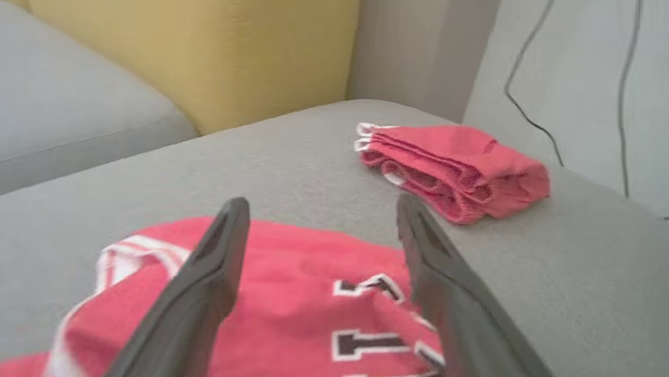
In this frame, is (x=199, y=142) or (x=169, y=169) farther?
(x=199, y=142)

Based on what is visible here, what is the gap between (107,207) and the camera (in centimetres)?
29.8

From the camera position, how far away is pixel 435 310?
84mm

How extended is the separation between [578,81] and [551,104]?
0.210 feet

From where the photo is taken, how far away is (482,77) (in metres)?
0.832

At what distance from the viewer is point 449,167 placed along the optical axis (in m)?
0.334

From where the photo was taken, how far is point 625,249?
14.17 inches

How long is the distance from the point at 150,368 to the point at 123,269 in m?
0.181

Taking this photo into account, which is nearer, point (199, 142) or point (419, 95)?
point (199, 142)

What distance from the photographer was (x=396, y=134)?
14.93 inches

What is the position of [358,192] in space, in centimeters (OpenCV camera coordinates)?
(2.3, 0.3, 35.8)

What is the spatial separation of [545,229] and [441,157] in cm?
12.9

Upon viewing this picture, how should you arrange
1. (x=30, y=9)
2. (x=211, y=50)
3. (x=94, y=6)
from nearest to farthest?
(x=211, y=50) < (x=94, y=6) < (x=30, y=9)

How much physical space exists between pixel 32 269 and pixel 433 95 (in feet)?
2.185

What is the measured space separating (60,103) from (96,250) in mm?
365

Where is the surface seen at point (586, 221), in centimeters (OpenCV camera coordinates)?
(25.7, 3.4, 38.9)

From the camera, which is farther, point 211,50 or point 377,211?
point 211,50

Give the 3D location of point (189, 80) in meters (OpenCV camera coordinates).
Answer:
(-0.244, -0.182, 0.614)

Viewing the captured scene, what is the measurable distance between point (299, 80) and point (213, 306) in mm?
615

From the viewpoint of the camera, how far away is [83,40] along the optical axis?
2.825 feet

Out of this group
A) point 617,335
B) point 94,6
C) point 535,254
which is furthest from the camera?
point 94,6

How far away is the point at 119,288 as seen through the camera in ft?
0.586

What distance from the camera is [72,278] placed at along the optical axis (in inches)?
9.13
